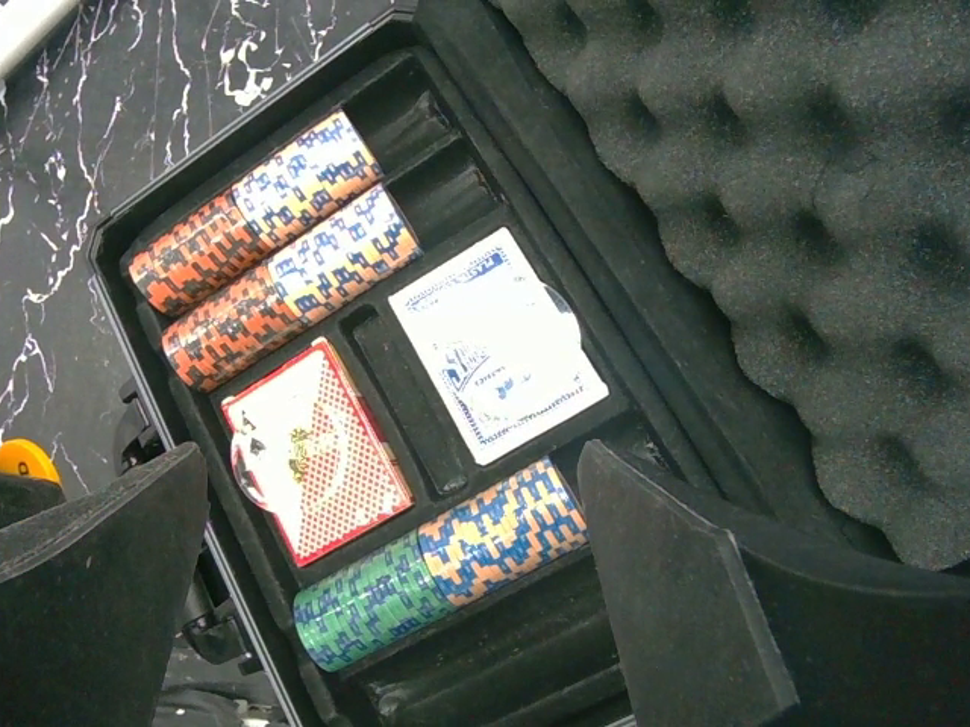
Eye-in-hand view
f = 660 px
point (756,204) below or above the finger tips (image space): above
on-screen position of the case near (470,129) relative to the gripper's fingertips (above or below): above
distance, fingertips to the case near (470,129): 8 in
